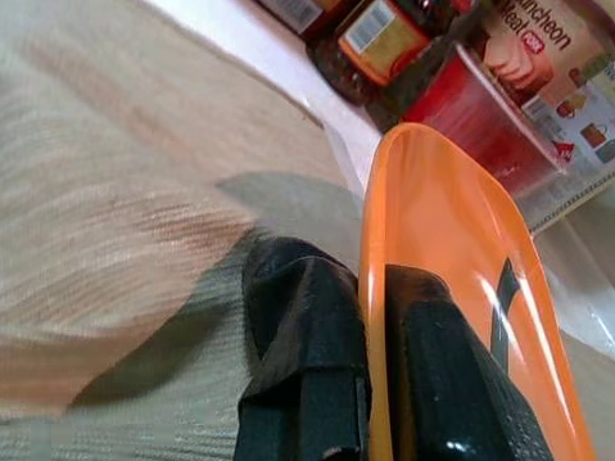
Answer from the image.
- checking depth order, the spot at (582,243) or the spot at (539,46) nearer the camera?
= spot at (539,46)
- Given the spot at (71,326) and the spot at (461,139), return the one farther from the camera.
= spot at (461,139)
- Check: the spot at (510,326) nearer than 30 cm to camera? Reply YES or NO.
= YES.
- The spot at (207,134) or the spot at (432,331): which one is farther away from the camera?
= spot at (207,134)
